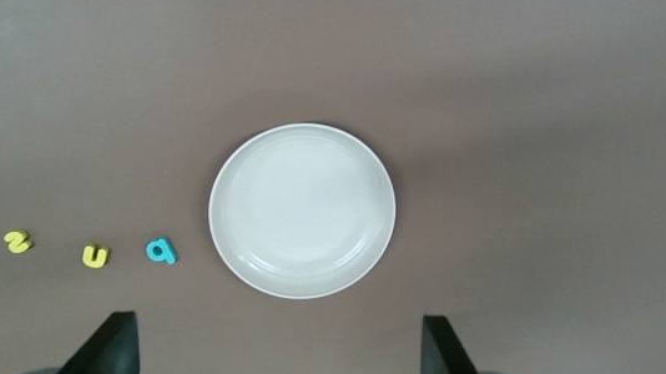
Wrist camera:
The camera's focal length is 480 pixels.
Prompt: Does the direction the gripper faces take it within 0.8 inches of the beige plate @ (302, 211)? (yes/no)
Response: no

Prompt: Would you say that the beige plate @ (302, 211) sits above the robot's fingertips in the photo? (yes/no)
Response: yes

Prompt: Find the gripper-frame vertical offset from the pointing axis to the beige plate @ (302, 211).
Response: 2.0 inches down

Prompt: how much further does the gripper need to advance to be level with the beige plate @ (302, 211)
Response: 14.5 inches

